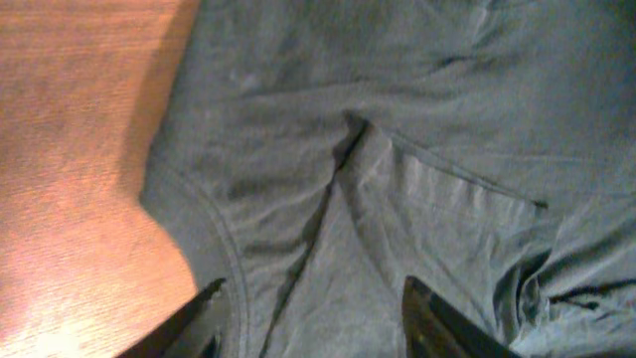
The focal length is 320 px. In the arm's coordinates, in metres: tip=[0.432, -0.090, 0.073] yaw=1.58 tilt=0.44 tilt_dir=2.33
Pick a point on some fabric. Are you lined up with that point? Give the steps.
Fabric: pixel (394, 140)
Going straight down, the gripper lands at: (266, 216)
Error right in the picture: about 0.077 m
Error up in the picture: about 0.041 m
Picture right, in the arm's axes = (cos(yaw), sin(yaw)) = (cos(1.58), sin(1.58)) = (-0.009, 1.000)
Picture up, in the arm's axes = (-sin(yaw), cos(yaw)) = (-1.000, -0.009)
Move = error right * picture right + error up * picture up = 0.077 * (-0.009, 1.000) + 0.041 * (-1.000, -0.009) = (-0.042, 0.077) m
Goal = tip + move = (0.432, -0.090) + (-0.042, 0.077) = (0.390, -0.013) m
Distance to move = sqrt((-0.042)^2 + 0.077^2) = 0.088 m
Lined up (within 0.02 m)? 0.088 >= 0.02, so no
